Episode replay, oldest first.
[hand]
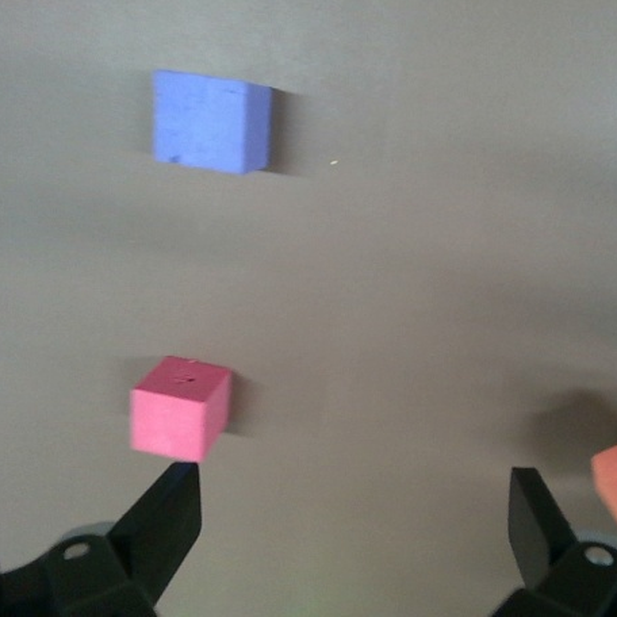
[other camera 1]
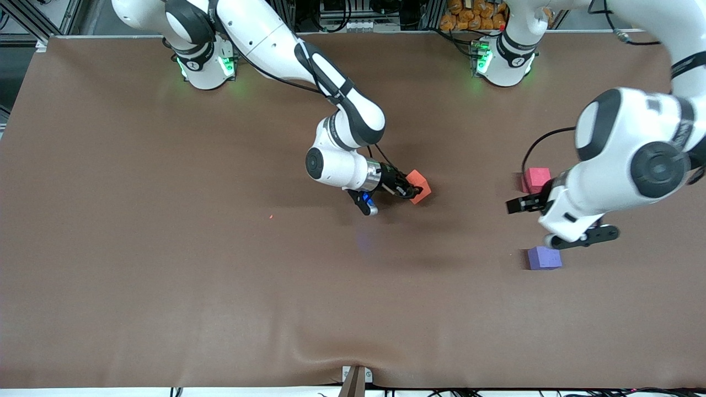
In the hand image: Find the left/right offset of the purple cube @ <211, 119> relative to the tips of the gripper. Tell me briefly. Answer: Approximately 4 inches to the left.
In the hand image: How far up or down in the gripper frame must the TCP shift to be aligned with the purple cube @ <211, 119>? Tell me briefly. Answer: Approximately 6 inches up.
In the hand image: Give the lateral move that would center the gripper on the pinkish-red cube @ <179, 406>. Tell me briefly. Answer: 6 inches to the left, approximately.
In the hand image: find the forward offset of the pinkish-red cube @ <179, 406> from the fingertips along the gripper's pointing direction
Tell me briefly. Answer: Around 10 inches to go.
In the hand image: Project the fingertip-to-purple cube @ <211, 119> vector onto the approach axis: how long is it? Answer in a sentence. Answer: It's 8 inches.
